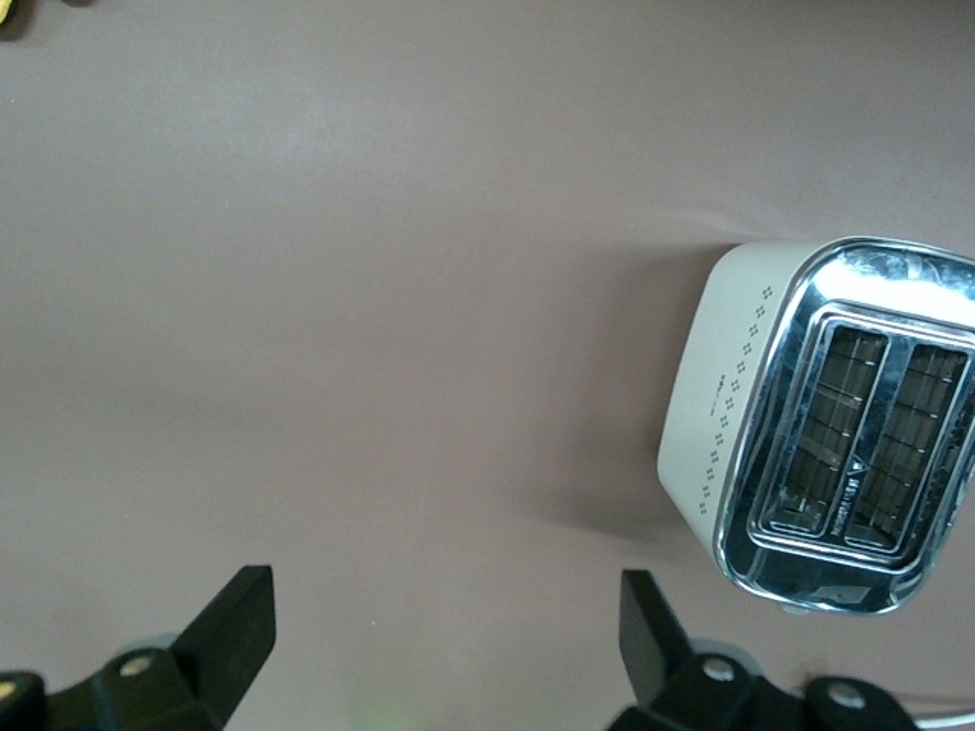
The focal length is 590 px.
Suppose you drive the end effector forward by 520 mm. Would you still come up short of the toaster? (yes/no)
no
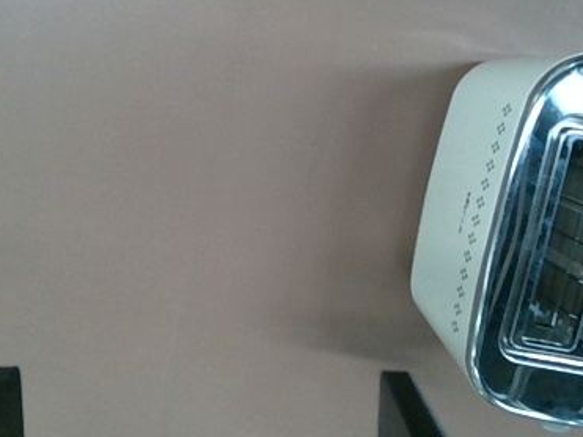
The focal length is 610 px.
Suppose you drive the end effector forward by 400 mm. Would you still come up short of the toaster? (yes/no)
no
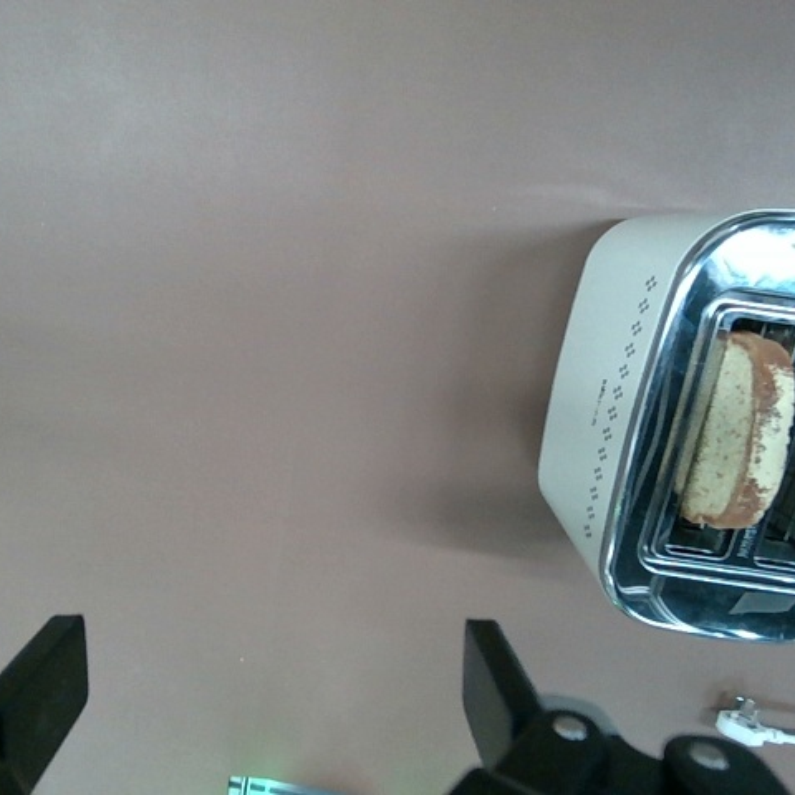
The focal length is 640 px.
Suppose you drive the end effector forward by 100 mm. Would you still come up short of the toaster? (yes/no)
yes
